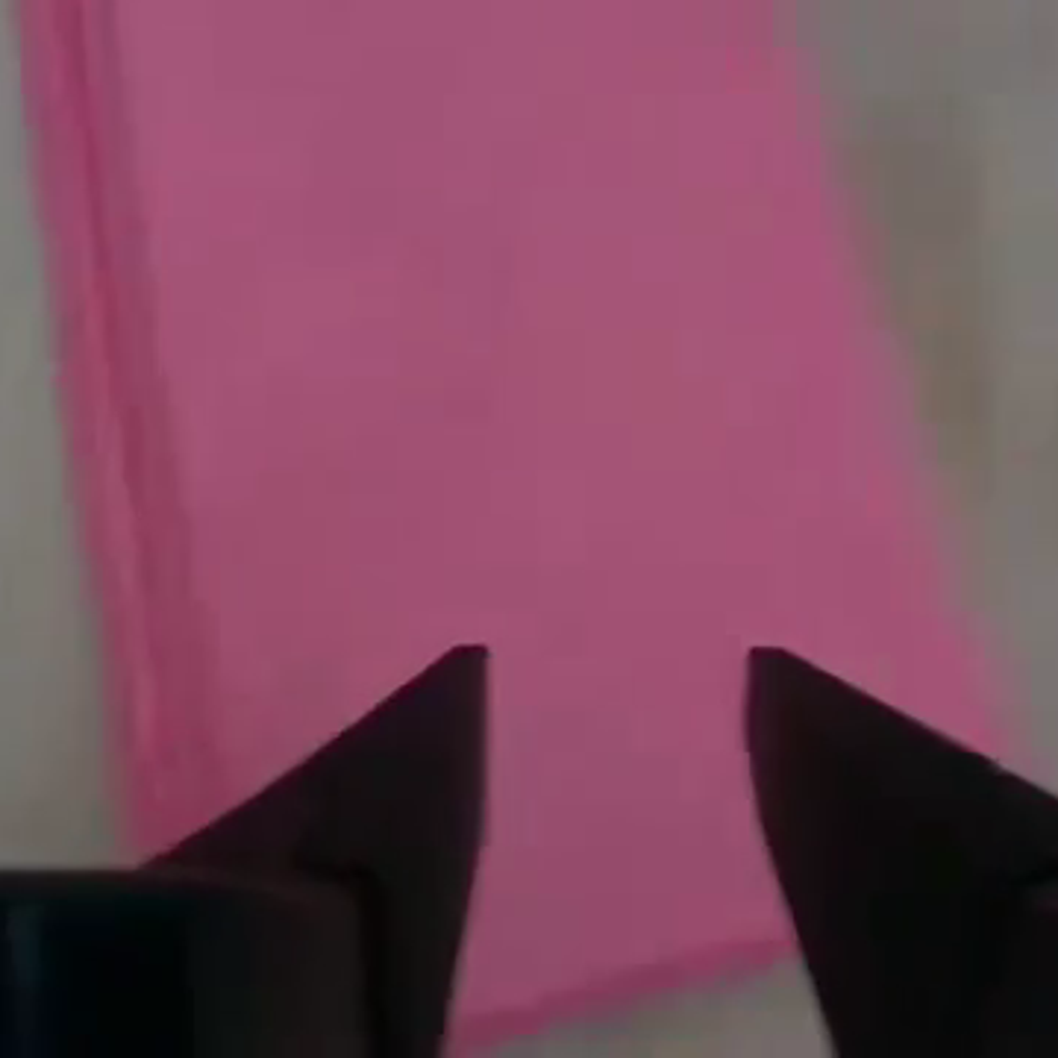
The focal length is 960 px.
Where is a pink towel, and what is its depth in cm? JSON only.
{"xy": [489, 398], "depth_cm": 15.6}
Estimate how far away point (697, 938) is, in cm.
14.6
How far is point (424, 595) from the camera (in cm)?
14.6
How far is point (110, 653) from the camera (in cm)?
13.1
